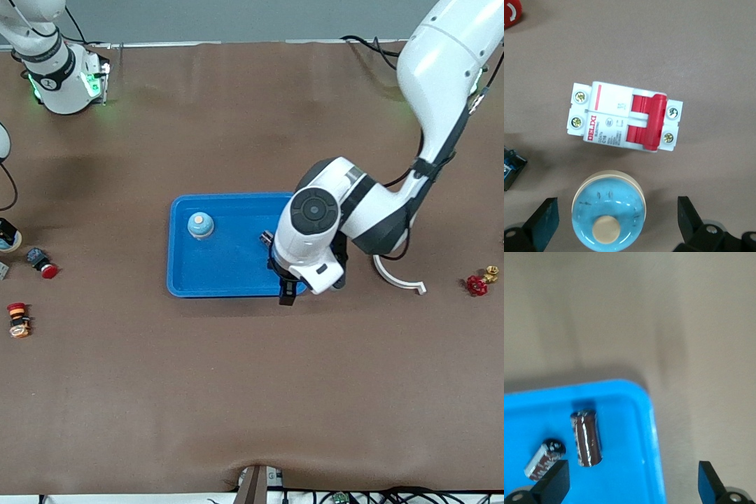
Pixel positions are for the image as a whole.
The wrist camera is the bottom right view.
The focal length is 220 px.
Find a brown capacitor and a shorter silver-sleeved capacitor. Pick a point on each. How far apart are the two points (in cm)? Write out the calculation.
Brown capacitor: pixel (586, 437), depth ≈ 24.3 cm
Shorter silver-sleeved capacitor: pixel (545, 459), depth ≈ 26.4 cm
Difference in the image plane ≈ 6.5 cm
Depth difference = 26.4 - 24.3 = 2.1 cm
Straight-line distance = √(difference in the image plane² + depth difference²) = √(6.5² + 2.1²) = 6.8 cm
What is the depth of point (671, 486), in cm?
28.4
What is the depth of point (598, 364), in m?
0.253
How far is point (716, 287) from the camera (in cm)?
23.1
